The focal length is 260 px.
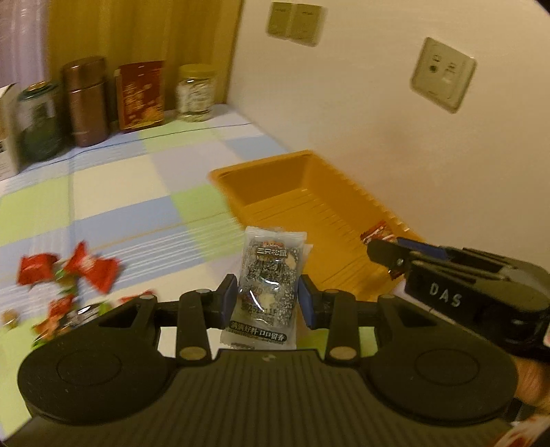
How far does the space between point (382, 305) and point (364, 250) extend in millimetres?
320

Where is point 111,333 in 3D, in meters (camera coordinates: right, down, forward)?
(-0.047, 0.035, 0.061)

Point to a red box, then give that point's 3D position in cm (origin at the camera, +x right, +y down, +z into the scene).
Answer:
(141, 96), at (-28.3, -27.1, 48.2)

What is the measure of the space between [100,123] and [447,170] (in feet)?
2.19

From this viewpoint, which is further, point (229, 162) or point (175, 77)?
point (175, 77)

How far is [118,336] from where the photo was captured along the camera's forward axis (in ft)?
0.20

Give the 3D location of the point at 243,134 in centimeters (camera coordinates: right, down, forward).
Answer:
(-5.8, -20.0, 59.6)

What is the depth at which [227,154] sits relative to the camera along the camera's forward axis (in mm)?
519

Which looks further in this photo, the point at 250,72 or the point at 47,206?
the point at 250,72

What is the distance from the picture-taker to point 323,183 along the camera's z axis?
1.446ft

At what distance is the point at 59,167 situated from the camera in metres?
0.40

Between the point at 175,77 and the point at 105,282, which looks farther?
the point at 175,77

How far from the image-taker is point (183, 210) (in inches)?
14.96

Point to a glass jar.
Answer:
(196, 93)

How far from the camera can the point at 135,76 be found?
44.0 centimetres

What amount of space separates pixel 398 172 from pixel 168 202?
37.3cm

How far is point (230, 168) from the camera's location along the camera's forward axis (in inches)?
14.45

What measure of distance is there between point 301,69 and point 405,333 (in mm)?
528

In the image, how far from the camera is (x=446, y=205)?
32.0 cm

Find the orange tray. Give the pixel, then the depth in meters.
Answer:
[275, 165], 0.411 meters

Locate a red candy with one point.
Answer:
(376,235)

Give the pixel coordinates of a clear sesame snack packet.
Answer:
(266, 279)
